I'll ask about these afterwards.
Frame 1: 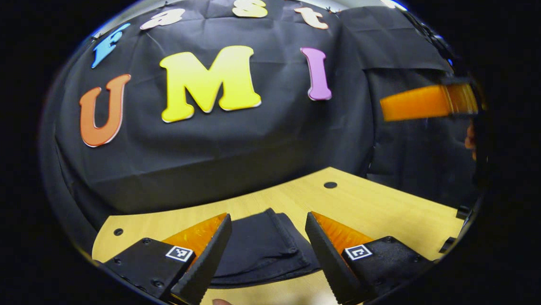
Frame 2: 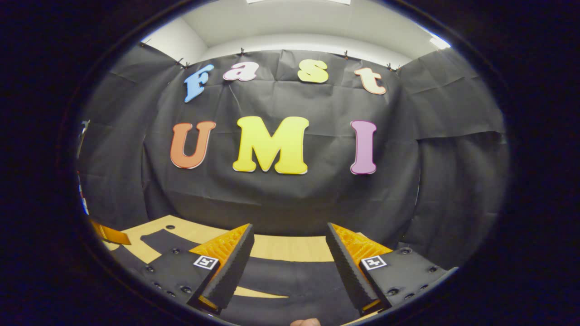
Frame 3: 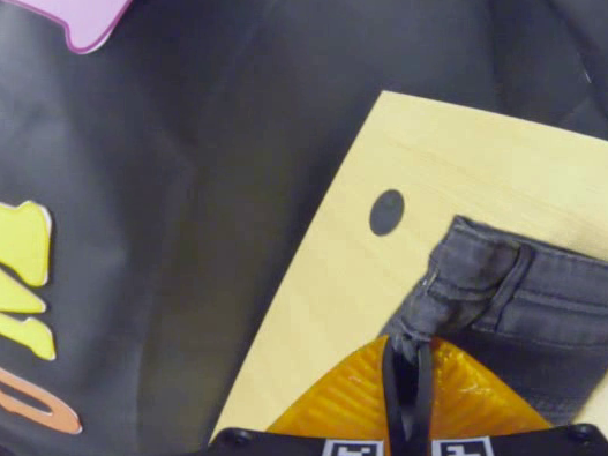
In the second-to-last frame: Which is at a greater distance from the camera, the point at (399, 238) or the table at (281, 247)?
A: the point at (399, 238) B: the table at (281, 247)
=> A
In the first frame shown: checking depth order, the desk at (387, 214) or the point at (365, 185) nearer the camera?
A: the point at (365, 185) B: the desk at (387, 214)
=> B
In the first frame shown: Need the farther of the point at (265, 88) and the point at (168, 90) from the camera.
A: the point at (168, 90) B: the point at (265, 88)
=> B
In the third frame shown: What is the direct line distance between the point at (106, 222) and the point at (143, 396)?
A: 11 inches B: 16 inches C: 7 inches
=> B
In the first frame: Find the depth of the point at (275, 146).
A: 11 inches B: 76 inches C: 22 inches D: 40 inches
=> C
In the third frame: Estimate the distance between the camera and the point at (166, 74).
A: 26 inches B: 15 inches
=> B
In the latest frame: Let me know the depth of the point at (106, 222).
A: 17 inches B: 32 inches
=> A
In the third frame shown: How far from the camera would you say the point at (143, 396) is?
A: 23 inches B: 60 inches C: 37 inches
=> A
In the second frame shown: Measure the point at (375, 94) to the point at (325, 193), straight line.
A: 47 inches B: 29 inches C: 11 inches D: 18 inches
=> B
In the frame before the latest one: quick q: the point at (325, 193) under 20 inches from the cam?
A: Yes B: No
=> B
